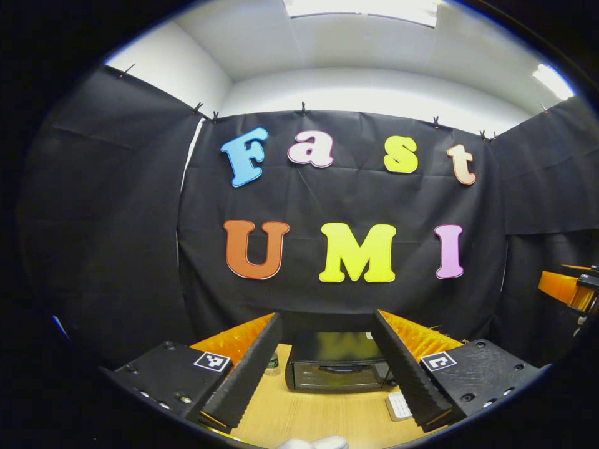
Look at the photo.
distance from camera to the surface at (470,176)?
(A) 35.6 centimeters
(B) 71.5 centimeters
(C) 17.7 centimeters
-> (B)
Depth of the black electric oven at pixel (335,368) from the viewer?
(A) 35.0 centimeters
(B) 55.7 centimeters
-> (A)
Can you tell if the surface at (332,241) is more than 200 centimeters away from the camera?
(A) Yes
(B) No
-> (B)
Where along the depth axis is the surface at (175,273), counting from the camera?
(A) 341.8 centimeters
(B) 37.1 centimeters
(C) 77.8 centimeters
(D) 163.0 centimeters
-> (C)
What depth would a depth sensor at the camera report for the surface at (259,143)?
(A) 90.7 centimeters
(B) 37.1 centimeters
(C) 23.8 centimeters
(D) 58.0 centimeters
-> (A)
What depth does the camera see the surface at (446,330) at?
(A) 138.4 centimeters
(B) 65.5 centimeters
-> (B)
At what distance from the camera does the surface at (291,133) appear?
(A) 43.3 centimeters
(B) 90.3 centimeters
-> (B)
